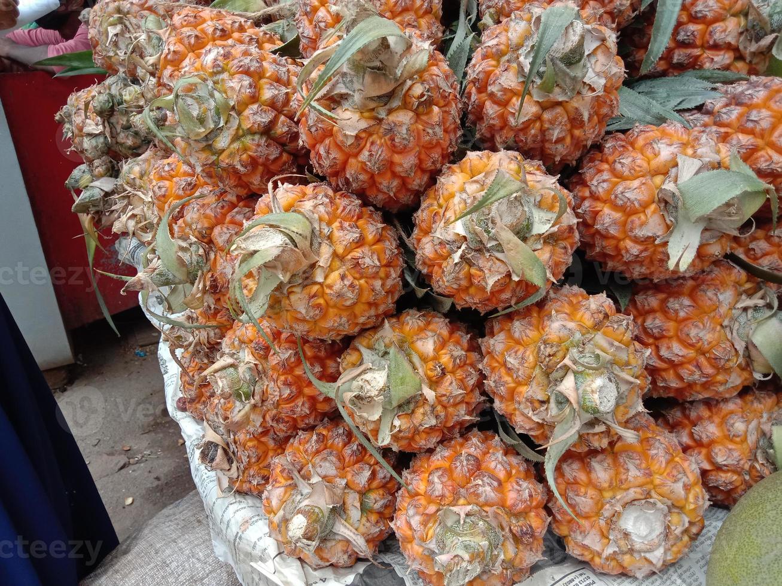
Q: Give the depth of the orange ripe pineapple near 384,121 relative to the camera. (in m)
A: 0.492
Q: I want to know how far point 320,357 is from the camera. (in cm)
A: 56.7
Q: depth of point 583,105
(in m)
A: 0.508
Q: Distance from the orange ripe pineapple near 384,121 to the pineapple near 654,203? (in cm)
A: 20.2
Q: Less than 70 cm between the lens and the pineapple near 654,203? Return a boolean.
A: True
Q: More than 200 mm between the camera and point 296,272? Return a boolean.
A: True
